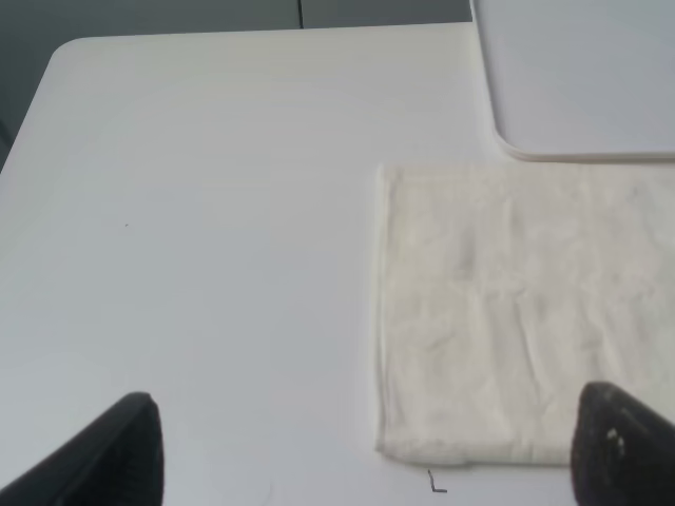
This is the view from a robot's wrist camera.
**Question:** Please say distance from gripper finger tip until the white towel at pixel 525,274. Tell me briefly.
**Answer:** Approximately 12.8 inches.

